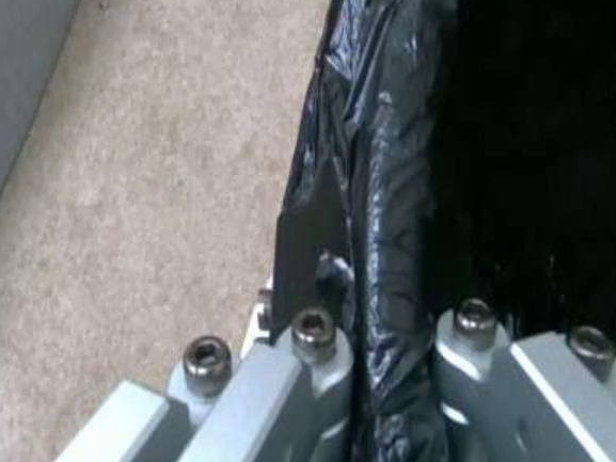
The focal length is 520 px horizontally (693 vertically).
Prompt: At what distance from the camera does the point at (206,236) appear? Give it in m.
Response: 0.470 m

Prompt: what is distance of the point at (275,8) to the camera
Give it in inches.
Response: 22.9 in

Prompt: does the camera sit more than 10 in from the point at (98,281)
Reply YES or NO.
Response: YES

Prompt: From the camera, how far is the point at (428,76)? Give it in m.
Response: 0.130 m

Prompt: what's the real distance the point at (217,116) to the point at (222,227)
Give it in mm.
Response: 103 mm

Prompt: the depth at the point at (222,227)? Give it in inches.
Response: 18.5 in

